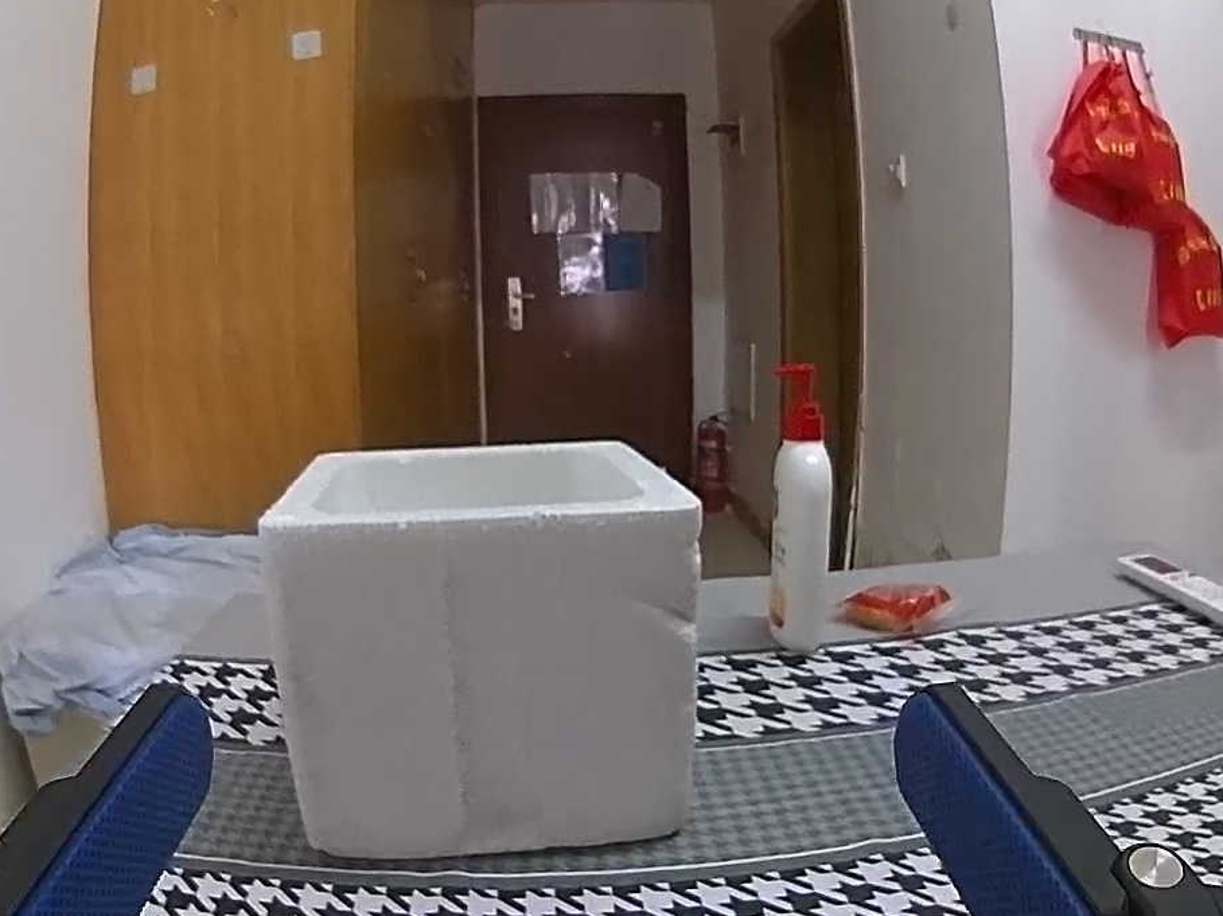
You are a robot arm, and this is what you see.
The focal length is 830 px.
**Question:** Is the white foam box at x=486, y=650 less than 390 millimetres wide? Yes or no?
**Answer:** Yes.

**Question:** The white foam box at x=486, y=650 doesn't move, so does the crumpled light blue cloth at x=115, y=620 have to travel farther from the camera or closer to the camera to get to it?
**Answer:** Closer.

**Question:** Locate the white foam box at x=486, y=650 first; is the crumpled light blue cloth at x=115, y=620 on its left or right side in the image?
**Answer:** Left.

